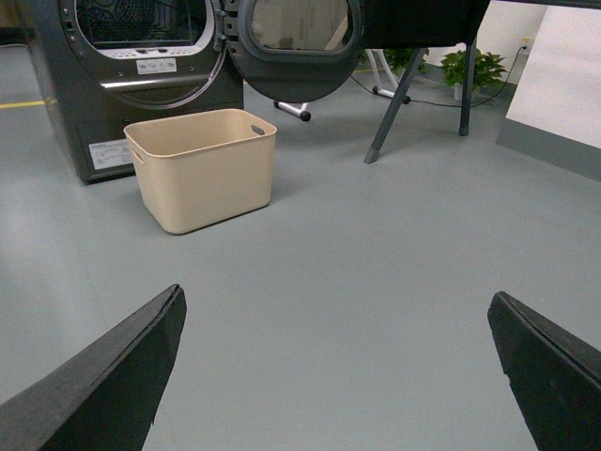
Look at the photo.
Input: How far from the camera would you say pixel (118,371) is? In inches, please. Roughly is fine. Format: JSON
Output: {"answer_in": 3}
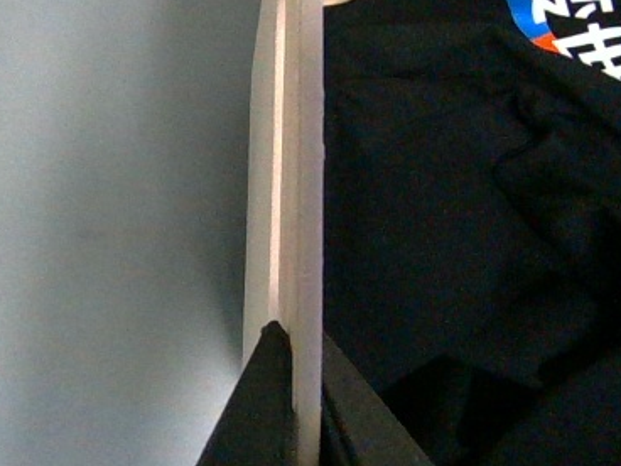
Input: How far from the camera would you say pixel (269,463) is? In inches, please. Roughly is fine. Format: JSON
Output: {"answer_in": 3}
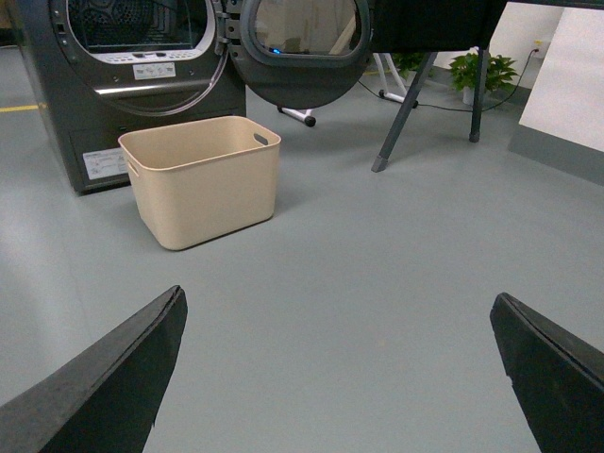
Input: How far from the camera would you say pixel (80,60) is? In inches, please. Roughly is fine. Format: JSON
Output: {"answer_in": 40}
